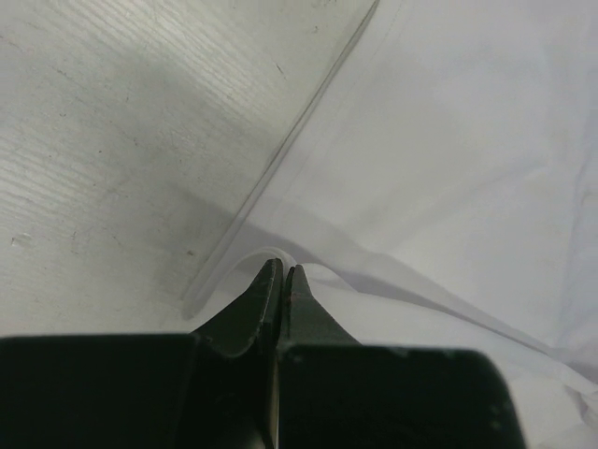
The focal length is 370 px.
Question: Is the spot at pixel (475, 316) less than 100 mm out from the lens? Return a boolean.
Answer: false

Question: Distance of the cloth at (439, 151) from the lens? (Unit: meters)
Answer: 0.220 m

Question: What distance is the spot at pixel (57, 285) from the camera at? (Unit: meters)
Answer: 0.170 m

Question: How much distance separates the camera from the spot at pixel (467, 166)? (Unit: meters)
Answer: 0.232 m

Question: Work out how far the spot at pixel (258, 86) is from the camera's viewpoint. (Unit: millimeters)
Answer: 170 mm

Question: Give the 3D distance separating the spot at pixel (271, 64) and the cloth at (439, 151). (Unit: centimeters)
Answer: 11.4 cm

